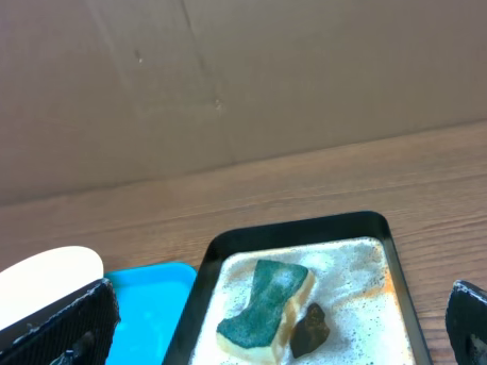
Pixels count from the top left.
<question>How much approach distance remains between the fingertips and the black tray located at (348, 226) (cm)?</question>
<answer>23.8</answer>
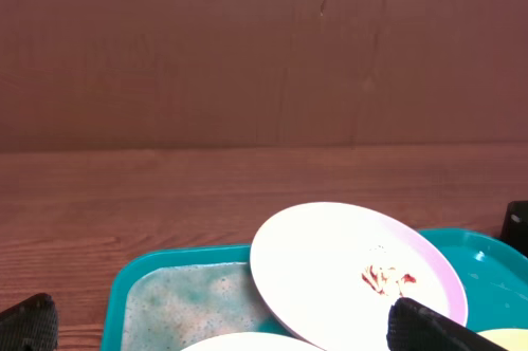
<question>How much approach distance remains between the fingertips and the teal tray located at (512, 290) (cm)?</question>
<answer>18.4</answer>
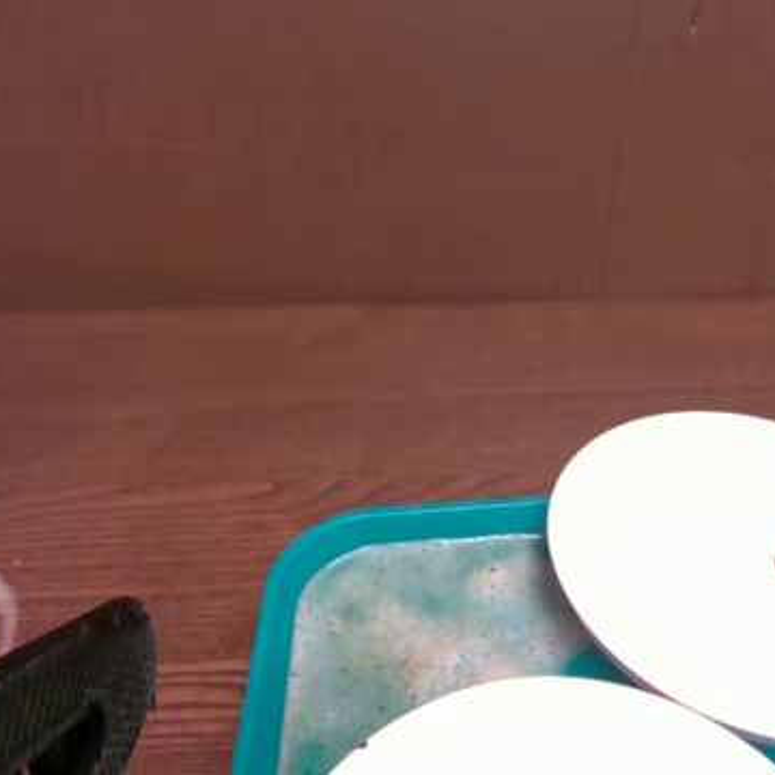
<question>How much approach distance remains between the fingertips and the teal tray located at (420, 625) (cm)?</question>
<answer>15.4</answer>
